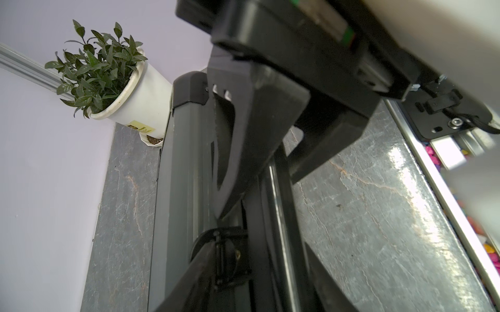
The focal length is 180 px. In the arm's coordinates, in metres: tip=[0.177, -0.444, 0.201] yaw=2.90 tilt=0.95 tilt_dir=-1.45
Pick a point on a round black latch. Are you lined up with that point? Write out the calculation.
Round black latch: pixel (224, 257)
Spot straight below the gripper: (252, 252)
Offset right in the picture ≈ -0.007 m
Offset up in the picture ≈ -0.001 m
Picture right, in the arm's axes = (cos(yaw), sin(yaw)) = (cos(2.90), sin(2.90)) = (-0.971, 0.239)
Picture up, in the arm's axes = (-sin(yaw), cos(yaw)) = (-0.239, -0.971)
Move = offset right · picture right + offset up · picture up = -0.007 · (-0.971, 0.239) + (-0.001) · (-0.239, -0.971) = (0.007, -0.001) m
New position = tip + move = (0.177, -0.444) + (0.007, -0.001) = (0.184, -0.445) m
Length of the move = √(0.007² + (-0.001)²) = 0.007 m
Lined up (within 0.02 m)? 0.007 < 0.02, so yes
